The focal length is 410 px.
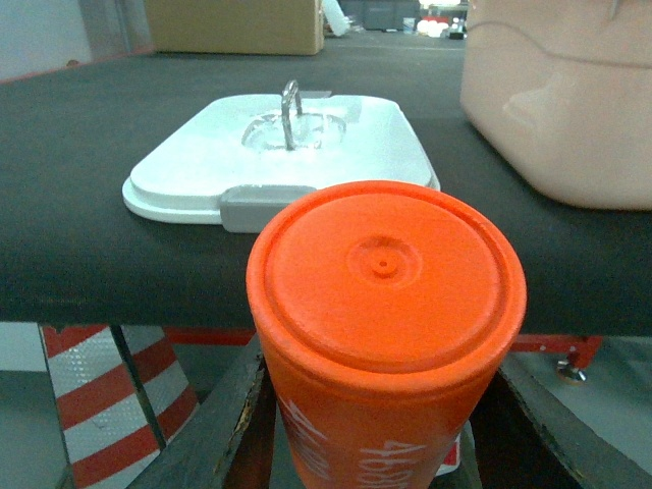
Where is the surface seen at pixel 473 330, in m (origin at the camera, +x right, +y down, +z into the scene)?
(0.021, 0.012, 0.062)

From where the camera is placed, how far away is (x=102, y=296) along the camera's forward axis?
0.266m

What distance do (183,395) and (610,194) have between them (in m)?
0.779

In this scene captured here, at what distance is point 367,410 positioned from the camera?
61 millimetres

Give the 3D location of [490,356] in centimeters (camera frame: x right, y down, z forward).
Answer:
(2.3, 1.5, 6.0)

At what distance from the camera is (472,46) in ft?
1.416

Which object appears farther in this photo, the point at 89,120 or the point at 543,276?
the point at 89,120

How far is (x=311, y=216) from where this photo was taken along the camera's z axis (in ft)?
0.243

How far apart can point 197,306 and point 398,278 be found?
0.716 feet

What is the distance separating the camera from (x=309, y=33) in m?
1.093

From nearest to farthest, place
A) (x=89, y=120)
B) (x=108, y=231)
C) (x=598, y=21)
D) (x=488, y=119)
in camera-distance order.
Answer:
1. (x=598, y=21)
2. (x=108, y=231)
3. (x=488, y=119)
4. (x=89, y=120)

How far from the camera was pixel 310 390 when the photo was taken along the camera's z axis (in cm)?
6.2

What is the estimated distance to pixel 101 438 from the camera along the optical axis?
678 millimetres

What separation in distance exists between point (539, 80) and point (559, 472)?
0.283 metres

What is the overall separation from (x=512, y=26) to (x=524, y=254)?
183mm

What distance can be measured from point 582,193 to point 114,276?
0.306 m

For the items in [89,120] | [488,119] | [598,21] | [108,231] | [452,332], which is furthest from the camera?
[89,120]

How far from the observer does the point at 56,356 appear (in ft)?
1.996

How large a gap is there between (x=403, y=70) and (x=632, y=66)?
0.704 meters

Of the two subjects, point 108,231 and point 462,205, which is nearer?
point 462,205

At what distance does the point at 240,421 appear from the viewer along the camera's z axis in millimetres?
66

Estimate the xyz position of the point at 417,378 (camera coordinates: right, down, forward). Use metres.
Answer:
(0.012, 0.018, 0.058)
